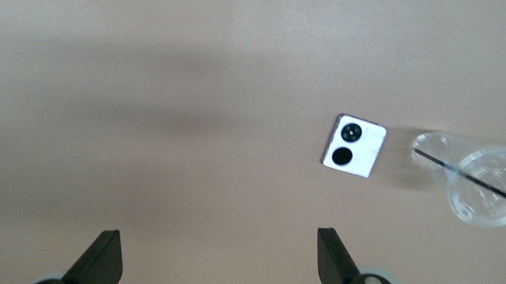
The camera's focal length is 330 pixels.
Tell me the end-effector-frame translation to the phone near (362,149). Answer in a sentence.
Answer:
Move the gripper 20.1 cm to the right, 3.7 cm down and 34.7 cm forward.
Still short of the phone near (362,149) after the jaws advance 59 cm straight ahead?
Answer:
no
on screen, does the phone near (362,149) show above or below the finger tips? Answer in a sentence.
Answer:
The phone near (362,149) appears above the finger tips in the camera image.
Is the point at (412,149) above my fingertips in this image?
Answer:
Yes.
